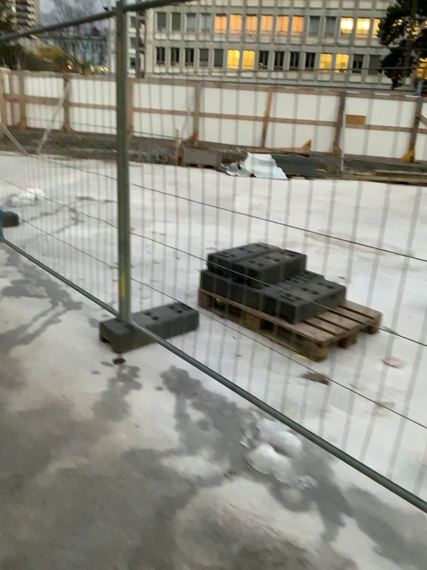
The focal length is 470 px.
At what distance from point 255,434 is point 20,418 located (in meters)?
1.15

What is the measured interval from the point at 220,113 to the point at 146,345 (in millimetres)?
1580

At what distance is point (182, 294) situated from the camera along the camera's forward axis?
384cm

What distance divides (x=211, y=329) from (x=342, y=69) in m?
2.07

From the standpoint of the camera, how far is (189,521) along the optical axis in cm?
178

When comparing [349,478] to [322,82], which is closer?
[322,82]

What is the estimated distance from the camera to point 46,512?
1788 millimetres

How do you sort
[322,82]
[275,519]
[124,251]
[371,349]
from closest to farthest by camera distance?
[322,82] → [275,519] → [124,251] → [371,349]

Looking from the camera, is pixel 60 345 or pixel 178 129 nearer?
pixel 178 129

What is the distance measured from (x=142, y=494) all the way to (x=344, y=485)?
843 mm

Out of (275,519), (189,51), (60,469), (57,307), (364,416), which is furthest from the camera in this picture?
(57,307)

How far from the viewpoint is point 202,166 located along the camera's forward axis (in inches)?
89.4

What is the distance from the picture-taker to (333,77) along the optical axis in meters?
1.65

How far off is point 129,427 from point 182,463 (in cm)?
36

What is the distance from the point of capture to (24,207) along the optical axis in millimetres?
4016

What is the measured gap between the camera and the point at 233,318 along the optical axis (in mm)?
3449

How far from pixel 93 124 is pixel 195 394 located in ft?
5.74

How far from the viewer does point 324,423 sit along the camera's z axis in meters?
2.42

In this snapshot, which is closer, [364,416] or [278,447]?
[278,447]

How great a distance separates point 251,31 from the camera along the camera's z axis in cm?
189

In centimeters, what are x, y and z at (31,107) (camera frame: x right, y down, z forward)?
(-140, -132, 363)

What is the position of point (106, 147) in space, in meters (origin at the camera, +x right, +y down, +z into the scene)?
(-0.63, -0.79, 2.83)

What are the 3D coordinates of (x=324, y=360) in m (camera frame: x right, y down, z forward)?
(0.72, 0.53, 3.05)
